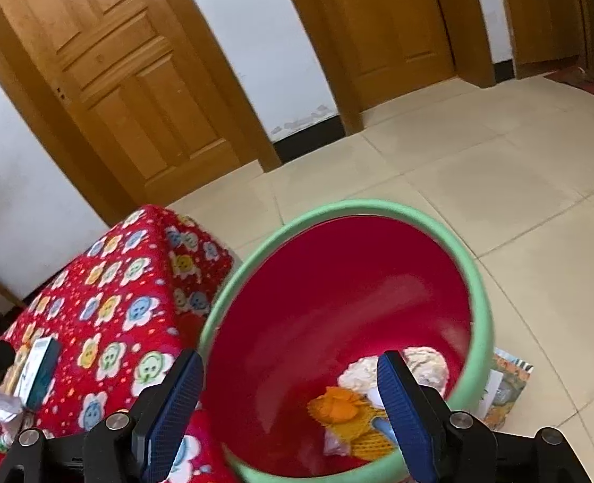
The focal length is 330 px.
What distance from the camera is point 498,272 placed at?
754 millimetres

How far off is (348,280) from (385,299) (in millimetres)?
51

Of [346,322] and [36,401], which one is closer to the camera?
[36,401]

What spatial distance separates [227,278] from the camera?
57.0 cm

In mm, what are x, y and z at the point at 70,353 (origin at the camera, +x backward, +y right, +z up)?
(-271, -239, -113)

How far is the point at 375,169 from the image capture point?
4.241 ft

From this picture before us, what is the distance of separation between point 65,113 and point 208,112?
0.80m

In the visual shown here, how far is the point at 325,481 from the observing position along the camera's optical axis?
13.8cm

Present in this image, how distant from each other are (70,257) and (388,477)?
205.9cm

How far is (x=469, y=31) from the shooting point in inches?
53.16

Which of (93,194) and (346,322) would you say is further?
(93,194)

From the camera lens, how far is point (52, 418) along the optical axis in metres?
0.21

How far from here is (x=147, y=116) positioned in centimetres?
148.8

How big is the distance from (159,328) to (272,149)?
139.4cm

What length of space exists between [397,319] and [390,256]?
4.35 inches

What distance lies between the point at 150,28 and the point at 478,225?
63.57 inches

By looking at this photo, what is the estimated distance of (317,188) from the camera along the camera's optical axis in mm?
1345

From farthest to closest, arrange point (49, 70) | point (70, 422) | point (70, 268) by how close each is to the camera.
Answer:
point (49, 70) > point (70, 268) > point (70, 422)

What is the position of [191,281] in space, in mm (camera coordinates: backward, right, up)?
(-441, -148, -54)

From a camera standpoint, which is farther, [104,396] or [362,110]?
[362,110]

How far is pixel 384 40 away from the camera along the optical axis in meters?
1.51

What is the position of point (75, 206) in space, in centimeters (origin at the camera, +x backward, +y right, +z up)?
(-146.1, -117.5, 21.3)

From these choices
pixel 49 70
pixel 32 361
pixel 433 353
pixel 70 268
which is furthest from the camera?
pixel 49 70
